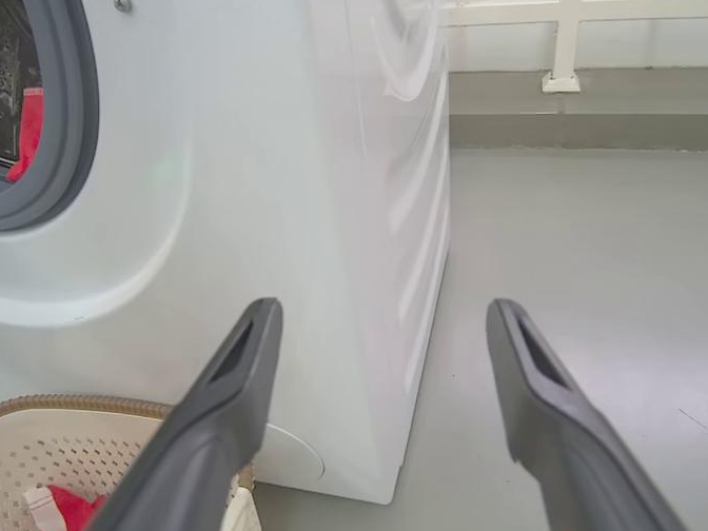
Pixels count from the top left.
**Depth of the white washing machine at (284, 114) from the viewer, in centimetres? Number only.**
23.1

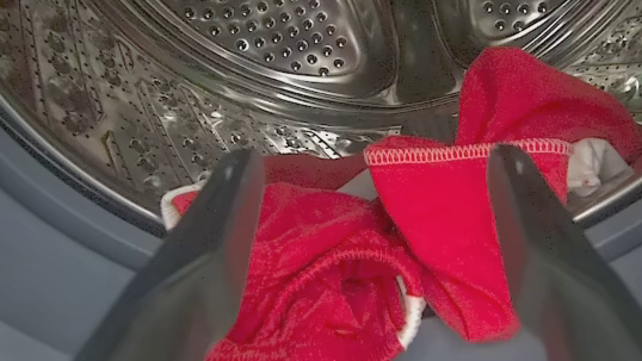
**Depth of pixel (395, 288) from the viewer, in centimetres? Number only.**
25.3

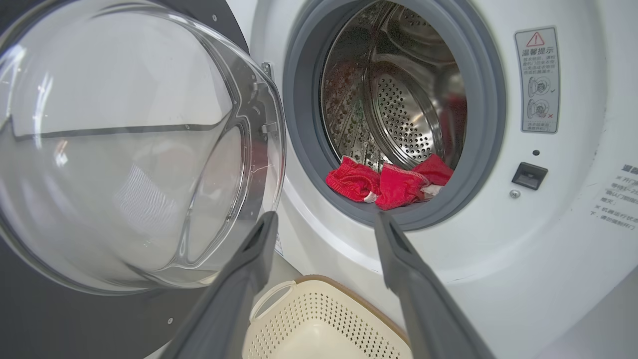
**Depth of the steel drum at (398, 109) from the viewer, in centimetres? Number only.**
66.7

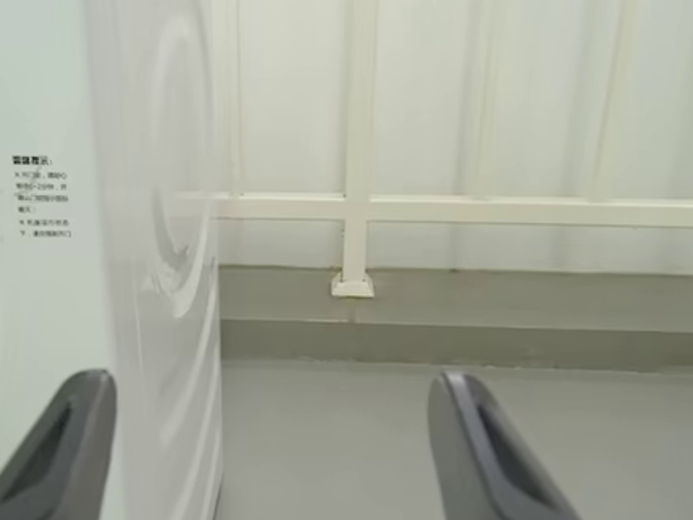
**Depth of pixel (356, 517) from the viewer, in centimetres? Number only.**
91.1

